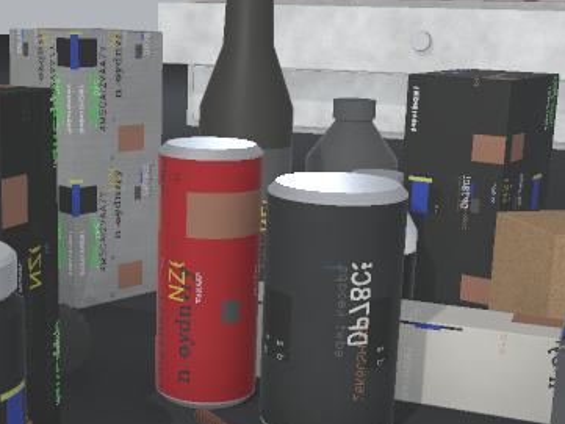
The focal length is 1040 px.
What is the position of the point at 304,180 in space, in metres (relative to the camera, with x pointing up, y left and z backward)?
(0.015, -0.010, -0.491)

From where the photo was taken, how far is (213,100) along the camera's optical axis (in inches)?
25.26

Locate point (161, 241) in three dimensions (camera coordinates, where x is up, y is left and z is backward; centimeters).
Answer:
(-1.5, 6.1, -51.8)

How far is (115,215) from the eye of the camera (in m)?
0.696

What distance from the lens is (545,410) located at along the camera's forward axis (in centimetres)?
52.8

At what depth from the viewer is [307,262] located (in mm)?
468

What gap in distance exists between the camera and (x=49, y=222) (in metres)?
0.427

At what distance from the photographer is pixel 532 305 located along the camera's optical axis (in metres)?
0.575

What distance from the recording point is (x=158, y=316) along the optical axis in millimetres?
528

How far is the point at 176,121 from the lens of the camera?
1.782m

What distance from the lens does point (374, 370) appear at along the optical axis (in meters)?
0.482
